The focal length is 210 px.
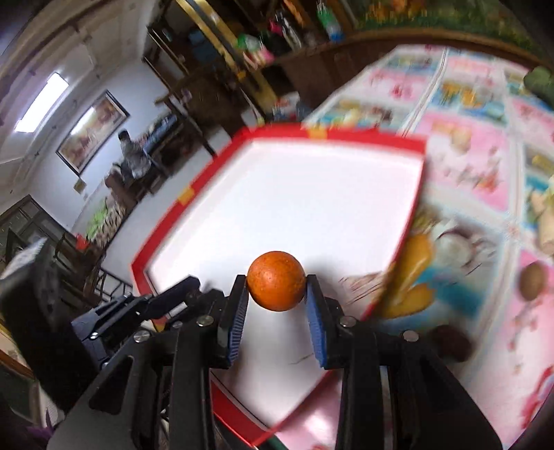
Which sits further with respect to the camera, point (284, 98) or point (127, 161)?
point (127, 161)

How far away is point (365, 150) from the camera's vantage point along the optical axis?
0.187 m

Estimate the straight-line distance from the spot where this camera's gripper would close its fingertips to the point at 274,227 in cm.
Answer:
6.9

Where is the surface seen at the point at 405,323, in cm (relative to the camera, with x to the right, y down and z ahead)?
(7.8, 5.7, 10.1)

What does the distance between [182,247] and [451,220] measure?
10.45 inches

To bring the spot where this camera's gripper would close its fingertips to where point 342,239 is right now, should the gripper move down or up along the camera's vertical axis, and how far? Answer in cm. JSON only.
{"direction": "up", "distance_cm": 2.8}

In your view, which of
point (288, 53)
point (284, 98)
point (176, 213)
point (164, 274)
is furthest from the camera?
point (284, 98)

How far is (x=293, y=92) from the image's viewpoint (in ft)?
5.867

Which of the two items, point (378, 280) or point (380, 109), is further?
point (380, 109)

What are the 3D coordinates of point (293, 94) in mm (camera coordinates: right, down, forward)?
(174, -1265, 1723)

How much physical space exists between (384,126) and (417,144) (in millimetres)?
86

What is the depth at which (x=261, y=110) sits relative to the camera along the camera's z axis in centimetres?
107.3

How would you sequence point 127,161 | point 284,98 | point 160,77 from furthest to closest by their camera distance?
point 160,77 > point 127,161 > point 284,98

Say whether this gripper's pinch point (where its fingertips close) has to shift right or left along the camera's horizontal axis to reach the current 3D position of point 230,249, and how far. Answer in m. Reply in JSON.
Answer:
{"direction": "left", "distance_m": 0.043}

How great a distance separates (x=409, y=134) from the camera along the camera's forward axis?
0.599ft

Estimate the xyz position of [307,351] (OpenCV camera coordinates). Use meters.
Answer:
(0.020, 0.077, 0.116)

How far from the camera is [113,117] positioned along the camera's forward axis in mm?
3179

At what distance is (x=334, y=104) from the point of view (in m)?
0.276

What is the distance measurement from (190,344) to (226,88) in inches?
130.26

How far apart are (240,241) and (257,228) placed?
0.064 ft

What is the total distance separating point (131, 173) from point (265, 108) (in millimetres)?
2865

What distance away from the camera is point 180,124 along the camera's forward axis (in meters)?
2.999

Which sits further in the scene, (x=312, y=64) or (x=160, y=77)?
(x=160, y=77)

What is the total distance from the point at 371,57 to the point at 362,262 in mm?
1403

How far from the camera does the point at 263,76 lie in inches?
63.11

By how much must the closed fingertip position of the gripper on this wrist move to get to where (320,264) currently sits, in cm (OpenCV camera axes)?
(3.1, -1.1, 1.8)

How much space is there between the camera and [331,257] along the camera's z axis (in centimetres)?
14.7
